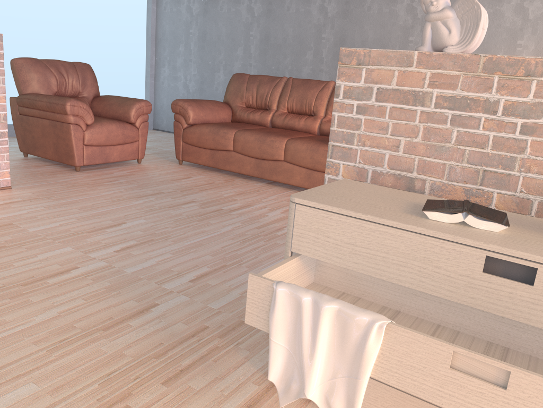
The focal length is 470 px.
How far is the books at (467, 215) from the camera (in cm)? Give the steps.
Opposite edges: (423, 206), (508, 222)
Actual span ~ 23.1 cm
Span in the image = sqrt((508 - 423)**2 + (222 - 206)**2) = 86 px
Depth = focal length * actual span / span in the image = 470 * 23.1 / 86 = 126.2 cm
